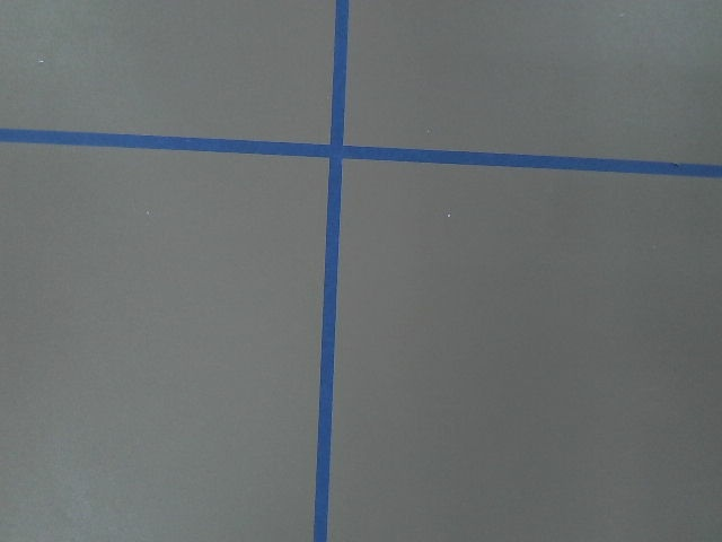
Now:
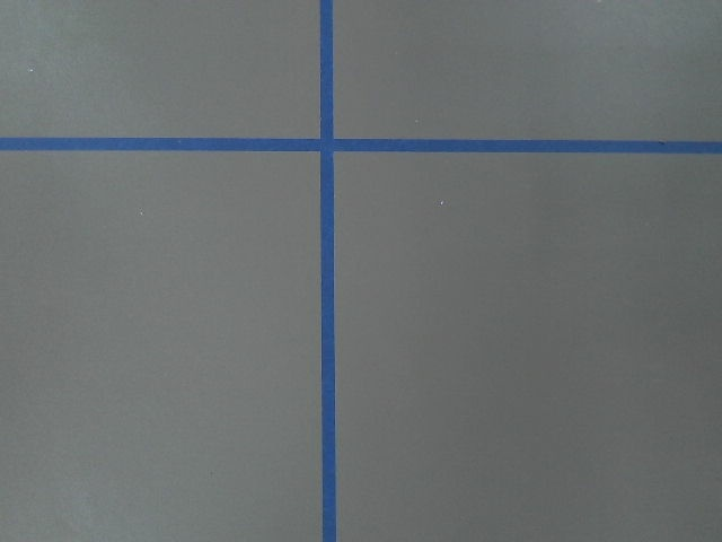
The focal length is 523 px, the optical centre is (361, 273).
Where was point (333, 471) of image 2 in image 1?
[327, 475]
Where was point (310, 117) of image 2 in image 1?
[321, 123]
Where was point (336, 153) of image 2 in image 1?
[345, 160]
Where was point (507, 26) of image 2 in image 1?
[525, 37]
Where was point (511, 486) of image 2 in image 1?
[501, 498]
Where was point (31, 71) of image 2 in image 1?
[41, 62]
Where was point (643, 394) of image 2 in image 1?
[638, 415]
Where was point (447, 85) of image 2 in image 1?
[461, 95]
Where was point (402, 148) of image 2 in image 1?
[412, 158]
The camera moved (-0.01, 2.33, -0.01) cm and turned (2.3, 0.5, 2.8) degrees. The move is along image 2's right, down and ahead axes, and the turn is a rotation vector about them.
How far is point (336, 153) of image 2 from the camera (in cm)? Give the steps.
In image 1: (345, 160)
Lens distortion: small
Corrected for the turn = (345, 160) rotated by (-2.3, -0.5, -2.8) degrees = (336, 183)
Shift in y = 183 - 153 = 30 px
Pixels from centre = 183 - 273 = -90 px
Depth = (focal length * move down - pixels from centre * move ahead) / shift = (523 * 2.33 - (-90) * (-0.01)) / 30 = (1218.59 - 0.9) / 30 = 1217.69 / 30 = 40.6 cm
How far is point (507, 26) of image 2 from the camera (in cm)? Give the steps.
In image 1: (525, 37)
Lens distortion: small
Corrected for the turn = (525, 37) rotated by (-2.3, -0.5, -2.8) degrees = (506, 55)
Shift in y = 55 - 26 = 29 px
Pixels from centre = 55 - 273 = -218 px
Depth = (focal length * move down - pixels from centre * move ahead) / shift = (523 * 2.33 - (-218) * (-0.01)) / 29 = (1218.59 - 2.18) / 29 = 1216.41 / 29 = 41.9 cm
